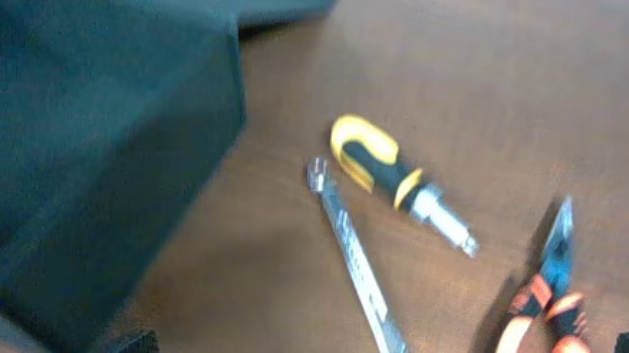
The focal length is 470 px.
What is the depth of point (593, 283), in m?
0.288
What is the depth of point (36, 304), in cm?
17.8
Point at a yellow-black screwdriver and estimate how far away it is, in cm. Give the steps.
Pixel: (365, 148)
Endpoints: (336, 121), (470, 255)
Span in the image = √((470 - 336)² + (255 - 121)²) = 190 px
True span ≈ 12.1 cm
Depth = focal length · true span / span in the image = 470 · 12.1 / 190 = 29.9 cm
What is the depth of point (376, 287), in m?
0.266
